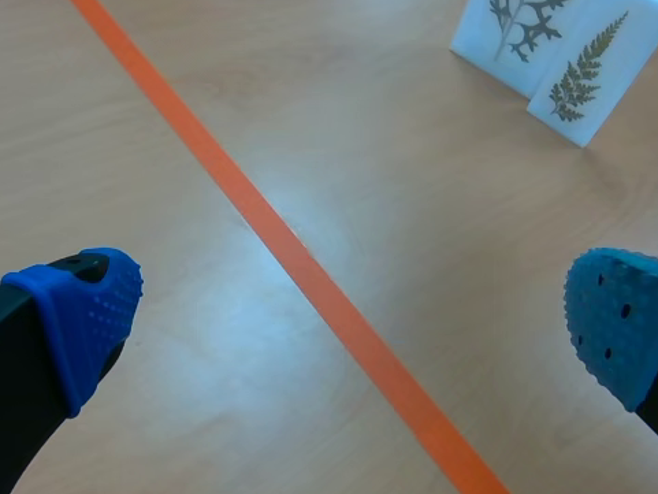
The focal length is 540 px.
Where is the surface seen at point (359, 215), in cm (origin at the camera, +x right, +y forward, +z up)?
(1.8, 33.2, 1.9)

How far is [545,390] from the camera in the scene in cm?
28.4

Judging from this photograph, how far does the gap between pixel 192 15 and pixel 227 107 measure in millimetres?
107

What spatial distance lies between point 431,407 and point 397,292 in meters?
0.066

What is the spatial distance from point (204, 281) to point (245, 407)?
7.3 cm

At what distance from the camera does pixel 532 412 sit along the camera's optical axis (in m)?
0.277

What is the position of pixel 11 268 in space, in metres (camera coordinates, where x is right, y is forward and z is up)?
(-0.170, 0.281, -0.012)

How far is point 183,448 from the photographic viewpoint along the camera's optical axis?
24.3cm

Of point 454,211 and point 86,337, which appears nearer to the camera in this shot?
point 86,337

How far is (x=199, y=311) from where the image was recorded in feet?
0.926

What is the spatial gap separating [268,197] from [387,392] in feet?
0.445

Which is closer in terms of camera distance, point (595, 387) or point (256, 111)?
point (595, 387)

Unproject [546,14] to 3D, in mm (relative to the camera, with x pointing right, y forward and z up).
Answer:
(156, 388, 167)

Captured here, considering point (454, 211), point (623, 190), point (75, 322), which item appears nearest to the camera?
point (75, 322)

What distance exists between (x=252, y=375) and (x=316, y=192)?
4.91 inches

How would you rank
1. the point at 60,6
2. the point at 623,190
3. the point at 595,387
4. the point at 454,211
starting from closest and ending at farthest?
the point at 595,387 < the point at 454,211 < the point at 623,190 < the point at 60,6

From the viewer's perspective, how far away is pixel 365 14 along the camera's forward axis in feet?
1.472

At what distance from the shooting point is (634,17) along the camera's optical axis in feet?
1.113

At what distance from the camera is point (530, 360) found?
293 mm

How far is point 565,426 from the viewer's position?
10.82 inches

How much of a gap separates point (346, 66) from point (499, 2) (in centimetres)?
12.4

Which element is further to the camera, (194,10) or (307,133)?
(194,10)

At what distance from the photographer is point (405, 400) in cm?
27.1
